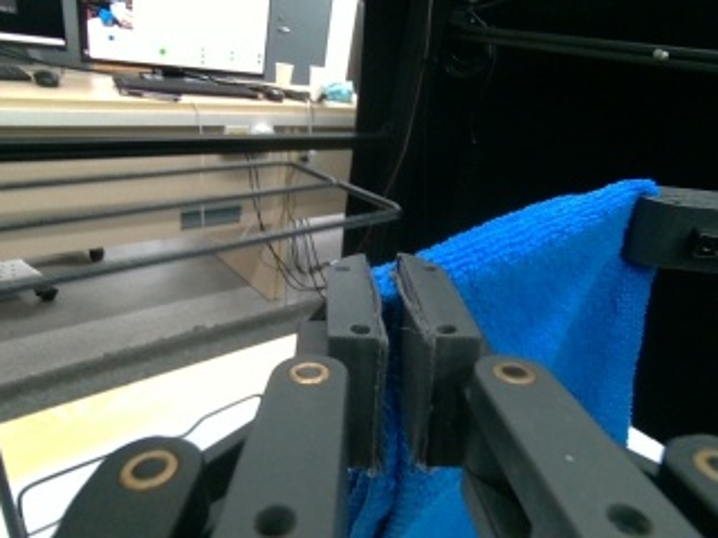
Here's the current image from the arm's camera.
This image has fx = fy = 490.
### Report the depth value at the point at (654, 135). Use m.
1.14 m

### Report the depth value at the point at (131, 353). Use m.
1.46 m

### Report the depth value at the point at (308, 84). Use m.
2.14 m

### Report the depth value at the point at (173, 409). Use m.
0.48 m

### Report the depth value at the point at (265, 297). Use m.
1.89 m

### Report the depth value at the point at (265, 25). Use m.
1.73 m

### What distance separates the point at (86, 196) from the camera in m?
1.29 m

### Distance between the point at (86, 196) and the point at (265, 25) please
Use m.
0.90 m

